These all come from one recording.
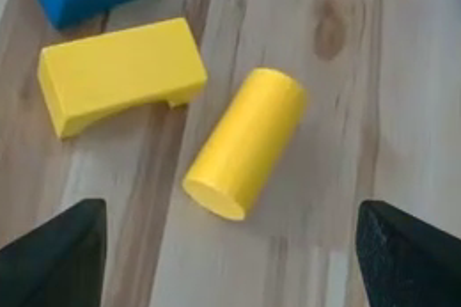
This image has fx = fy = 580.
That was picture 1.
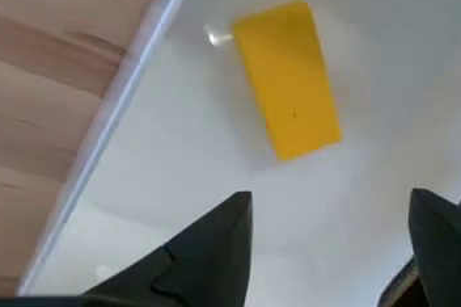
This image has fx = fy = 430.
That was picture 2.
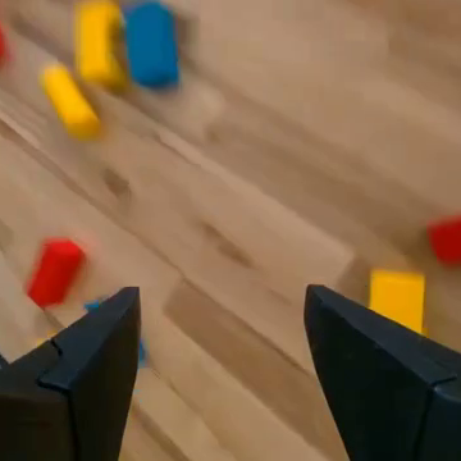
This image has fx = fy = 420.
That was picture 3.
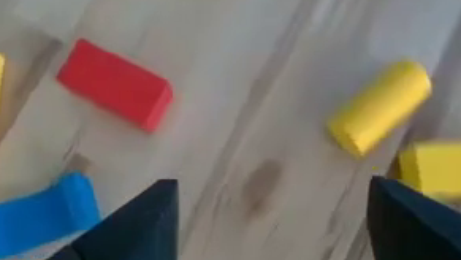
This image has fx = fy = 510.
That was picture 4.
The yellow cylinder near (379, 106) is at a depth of 303 mm.
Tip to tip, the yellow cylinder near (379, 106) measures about 70 mm.
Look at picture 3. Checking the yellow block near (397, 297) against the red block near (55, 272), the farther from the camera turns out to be the red block.
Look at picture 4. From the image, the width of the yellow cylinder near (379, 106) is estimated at 30 mm.
